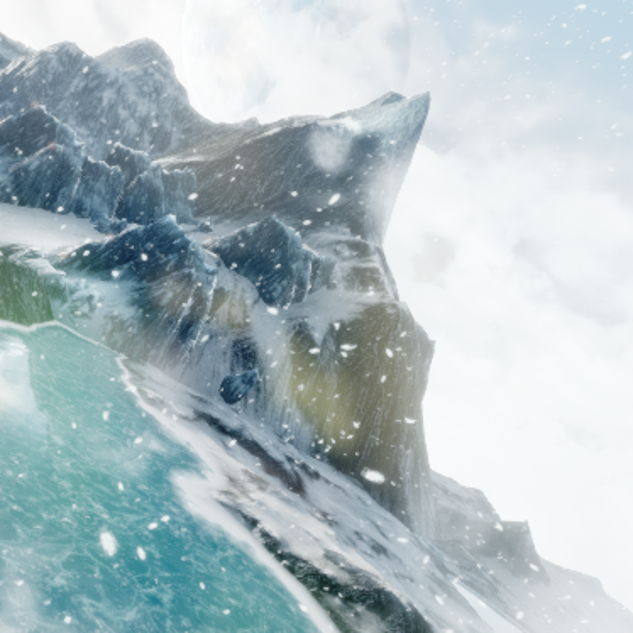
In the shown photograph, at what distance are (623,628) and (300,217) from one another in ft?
155

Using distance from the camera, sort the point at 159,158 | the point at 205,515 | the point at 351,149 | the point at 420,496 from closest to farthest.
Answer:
the point at 205,515, the point at 420,496, the point at 159,158, the point at 351,149

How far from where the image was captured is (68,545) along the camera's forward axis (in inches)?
261

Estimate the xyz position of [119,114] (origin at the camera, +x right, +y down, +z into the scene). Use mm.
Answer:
(-27885, -27967, 76261)

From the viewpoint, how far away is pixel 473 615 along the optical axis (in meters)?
18.8

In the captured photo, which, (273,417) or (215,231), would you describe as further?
(215,231)

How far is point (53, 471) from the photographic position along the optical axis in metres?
8.35

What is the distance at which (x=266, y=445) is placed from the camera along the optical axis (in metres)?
19.2

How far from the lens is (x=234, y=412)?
23.5m

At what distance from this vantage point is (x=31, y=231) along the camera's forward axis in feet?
88.7

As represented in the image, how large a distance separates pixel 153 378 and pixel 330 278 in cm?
2006

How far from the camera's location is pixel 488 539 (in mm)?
37471

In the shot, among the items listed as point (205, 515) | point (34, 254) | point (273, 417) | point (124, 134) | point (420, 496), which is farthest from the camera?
point (124, 134)

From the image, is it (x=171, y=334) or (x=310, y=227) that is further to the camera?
(x=310, y=227)

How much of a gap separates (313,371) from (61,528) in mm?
22867

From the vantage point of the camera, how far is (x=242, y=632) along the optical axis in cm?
764

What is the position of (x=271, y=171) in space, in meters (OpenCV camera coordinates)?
(-4.22, -12.28, 48.61)

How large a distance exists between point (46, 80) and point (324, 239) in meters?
52.8

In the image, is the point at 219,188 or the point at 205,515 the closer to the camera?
the point at 205,515

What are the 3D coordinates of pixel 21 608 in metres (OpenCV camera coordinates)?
(-3.11, 3.07, 5.01)

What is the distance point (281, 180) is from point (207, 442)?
36.1 meters

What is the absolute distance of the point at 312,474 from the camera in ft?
71.4

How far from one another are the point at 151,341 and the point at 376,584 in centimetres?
1446
